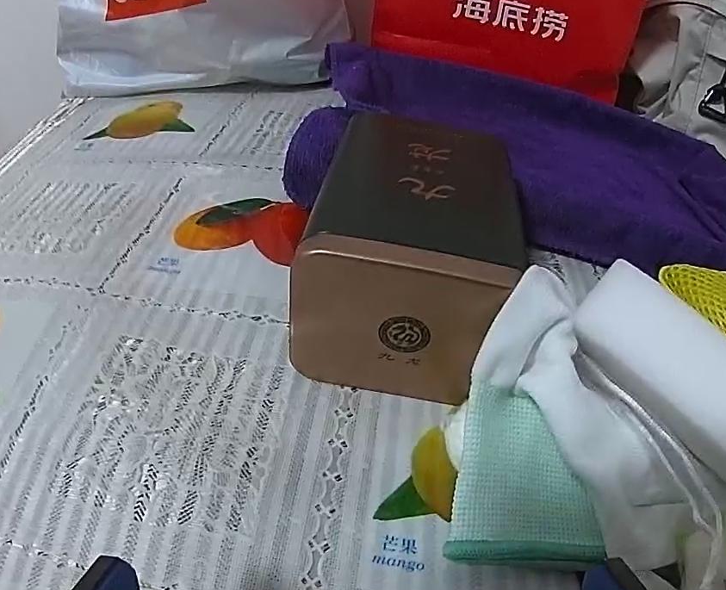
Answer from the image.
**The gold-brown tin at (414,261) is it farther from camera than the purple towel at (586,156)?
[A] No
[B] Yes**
A

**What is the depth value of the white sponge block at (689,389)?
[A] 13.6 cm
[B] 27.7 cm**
A

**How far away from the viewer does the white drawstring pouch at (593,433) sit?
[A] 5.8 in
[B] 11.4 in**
A

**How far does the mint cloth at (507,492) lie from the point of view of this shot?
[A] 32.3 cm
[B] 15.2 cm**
B

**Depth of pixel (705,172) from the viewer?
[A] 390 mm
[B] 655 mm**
A

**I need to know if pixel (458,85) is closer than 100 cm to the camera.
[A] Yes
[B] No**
A

